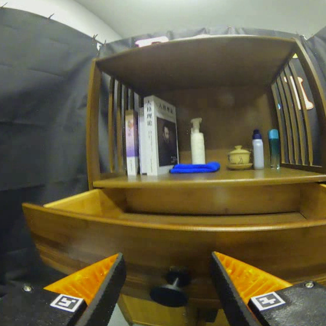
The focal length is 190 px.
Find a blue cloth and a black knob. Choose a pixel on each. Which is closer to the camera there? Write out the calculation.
Blue cloth: at (194, 167), depth ≈ 54.2 cm
Black knob: at (169, 291), depth ≈ 16.3 cm
Compare the depths: 16.3 < 54.2
Answer: black knob
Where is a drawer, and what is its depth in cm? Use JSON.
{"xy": [207, 238], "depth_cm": 16.5}
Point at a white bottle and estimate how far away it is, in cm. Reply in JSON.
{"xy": [197, 143], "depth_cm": 58.0}
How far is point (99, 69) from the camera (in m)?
0.412
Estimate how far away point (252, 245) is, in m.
0.152
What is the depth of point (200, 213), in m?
0.470
